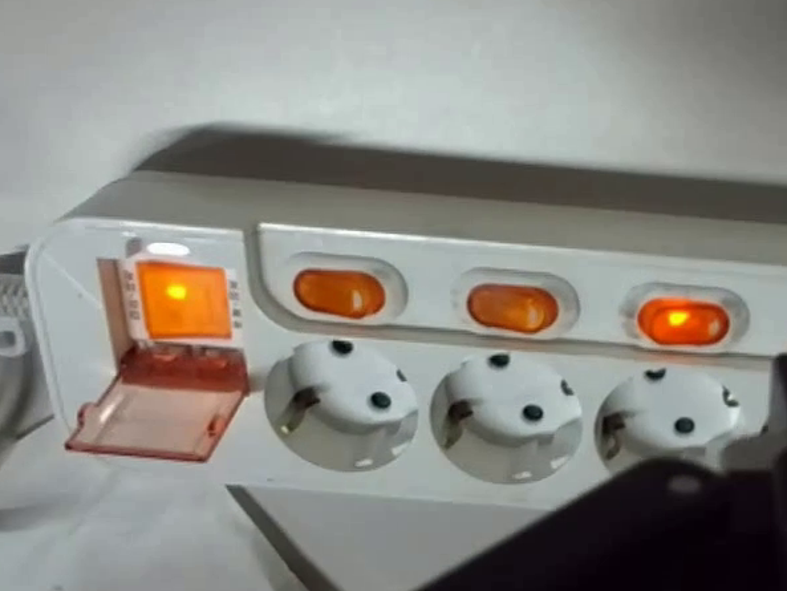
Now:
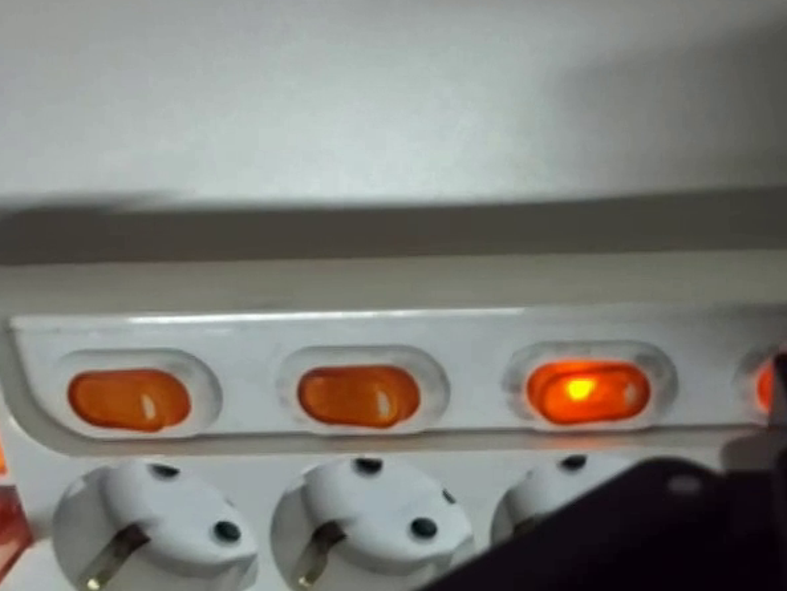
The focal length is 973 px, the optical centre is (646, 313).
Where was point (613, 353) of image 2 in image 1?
[706, 296]
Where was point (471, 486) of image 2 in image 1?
[586, 383]
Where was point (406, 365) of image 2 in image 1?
[551, 289]
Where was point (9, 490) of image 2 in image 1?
[232, 352]
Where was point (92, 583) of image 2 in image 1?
[284, 428]
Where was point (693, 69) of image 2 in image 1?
[782, 85]
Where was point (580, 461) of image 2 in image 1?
[661, 375]
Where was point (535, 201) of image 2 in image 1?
[646, 171]
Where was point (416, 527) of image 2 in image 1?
[526, 412]
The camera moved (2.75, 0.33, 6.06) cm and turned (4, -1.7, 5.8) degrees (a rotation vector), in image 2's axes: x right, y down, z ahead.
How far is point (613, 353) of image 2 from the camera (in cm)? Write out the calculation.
Match in image 1: (706, 296)
Lens distortion: small
Without the rotation = (706, 296) rotated by (-4, 1.7, -5.8) degrees = (736, 356)
Shift in x = 736 − 613 = 123 px
Pixels from centre = 736 − 646 = 90 px
Depth = (focal length × move right − pixels from centre × move ahead) / shift = (973 × 2.75 − 90 × 6.06) / 123 = (2675.75 − 545.4) / 123 = 2130.35 / 123 = 17.3 cm
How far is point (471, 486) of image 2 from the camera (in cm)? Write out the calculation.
Match in image 1: (586, 383)
Lens distortion: small
Without the rotation = (586, 383) rotated by (-4, 1.7, -5.8) degrees = (625, 456)
Shift in x = 625 − 471 = 154 px
Pixels from centre = 625 − 646 = -21 px
Depth = (focal length × move right − pixels from centre × move ahead) / shift = (973 × 2.75 − (-21) × 6.06) / 154 = (2675.75 − (-127.26)) / 154 = 2803.01 / 154 = 18.2 cm
